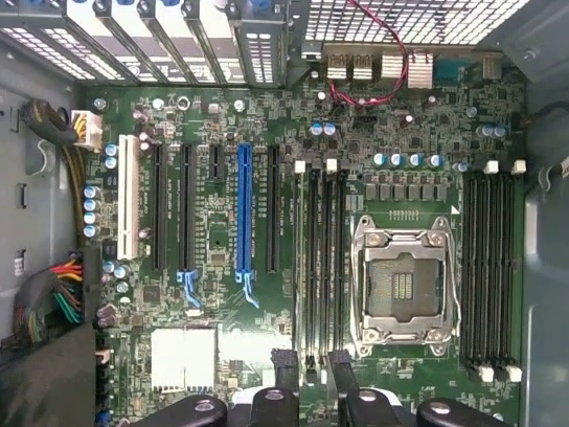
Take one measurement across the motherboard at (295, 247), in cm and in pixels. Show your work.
True size ≈ 30.9 cm
Edges: (103, 248), (521, 246)
Size in pixels = √((521 − 103)² + (248 − 246)²) = 418 px
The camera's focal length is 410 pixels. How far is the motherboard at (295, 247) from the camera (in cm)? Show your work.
Depth = focal length × true size ÷ size in pixels = 410 × 30.9 ÷ 418 = 30.3 cm
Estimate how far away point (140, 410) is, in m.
0.301
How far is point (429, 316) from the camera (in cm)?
30.2
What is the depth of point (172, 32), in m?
0.210
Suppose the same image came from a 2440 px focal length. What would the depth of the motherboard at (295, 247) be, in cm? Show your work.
Depth = focal length × true size ÷ size in pixels = 2440 × 30.9 ÷ 418 = 180.4 cm
